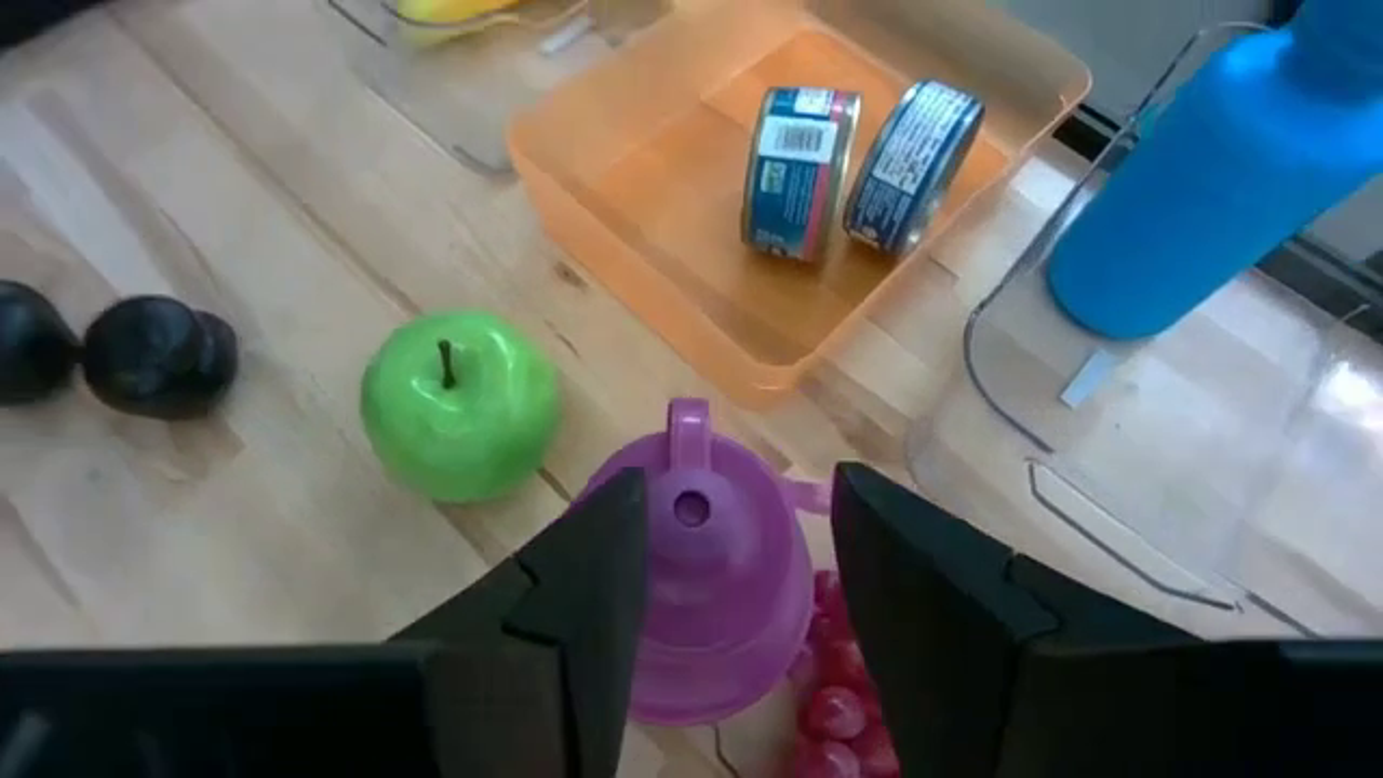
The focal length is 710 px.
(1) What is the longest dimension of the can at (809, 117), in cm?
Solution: roughly 7.7 cm
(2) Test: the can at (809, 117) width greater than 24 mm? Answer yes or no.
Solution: yes
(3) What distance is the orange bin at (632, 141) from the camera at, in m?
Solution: roughly 0.406 m
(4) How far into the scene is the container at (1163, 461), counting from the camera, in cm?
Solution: roughly 34.1 cm
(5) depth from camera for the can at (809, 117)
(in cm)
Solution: roughly 31.7 cm
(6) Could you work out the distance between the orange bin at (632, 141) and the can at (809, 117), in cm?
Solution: roughly 12.6 cm
